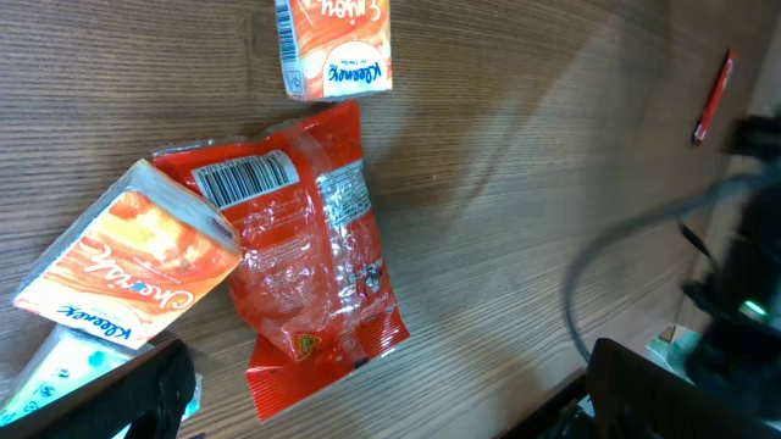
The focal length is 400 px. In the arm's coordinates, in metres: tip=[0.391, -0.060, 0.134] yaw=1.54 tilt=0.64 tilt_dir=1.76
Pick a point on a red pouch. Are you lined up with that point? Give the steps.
Red pouch: at (283, 182)
Spot straight below the gripper: (244, 228)
Error right in the image ≈ 0.020 m
Error up in the image ≈ 0.019 m
Image right, in the arm's axes = (cos(yaw), sin(yaw)) = (cos(1.54), sin(1.54)) = (0.031, 1.000)
Image up, in the arm's axes = (-sin(yaw), cos(yaw)) = (-1.000, 0.031)
Move = error right · image right + error up · image up = 0.020 · (0.031, 1.000) + 0.019 · (-1.000, 0.031) = (-0.018, 0.021) m
New position = tip + move = (0.391, -0.060) + (-0.018, 0.021) = (0.373, -0.039) m
Length of the move = √((-0.018)² + 0.021²) = 0.028 m
Lined up (within 0.02 m)? 0.028 ≥ 0.02, so no
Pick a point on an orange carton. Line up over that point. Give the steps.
Orange carton: at (144, 254)
Spot straight below the gripper: (244, 228)
Error right in the image ≈ -0.041 m
Error up in the image ≈ 0.001 m
Image right, in the arm's axes = (cos(yaw), sin(yaw)) = (cos(1.54), sin(1.54)) = (0.031, 1.000)
Image up, in the arm's axes = (-sin(yaw), cos(yaw)) = (-1.000, 0.031)
Move = error right · image right + error up · image up = -0.041 · (0.031, 1.000) + 0.001 · (-1.000, 0.031) = (-0.002, -0.041) m
New position = tip + move = (0.391, -0.060) + (-0.002, -0.041) = (0.389, -0.101) m
Length of the move = √((-0.002)² + (-0.041)²) = 0.041 m
Lined up before the move (within 0.02 m)? 0.041 ≥ 0.02, so no
